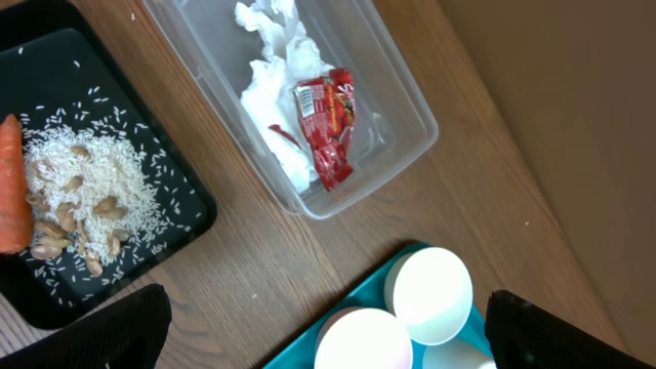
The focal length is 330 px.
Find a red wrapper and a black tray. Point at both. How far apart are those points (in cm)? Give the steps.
Red wrapper: at (327, 122), depth ≈ 39.3 cm
Black tray: at (195, 209), depth ≈ 37.2 cm
Gap across the image ≈ 17.9 cm
Depth gap = 39.3 - 37.2 = 2.1 cm
Distance = √(gap across the image² + depth gap²) = √(17.9² + 2.1²) = 18.0 cm
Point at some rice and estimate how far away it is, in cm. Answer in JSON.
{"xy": [103, 190], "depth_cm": 33.2}
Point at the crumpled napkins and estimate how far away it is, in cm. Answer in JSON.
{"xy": [277, 83], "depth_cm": 37.2}
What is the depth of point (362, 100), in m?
0.457
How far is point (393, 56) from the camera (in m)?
0.367
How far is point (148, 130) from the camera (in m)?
0.362
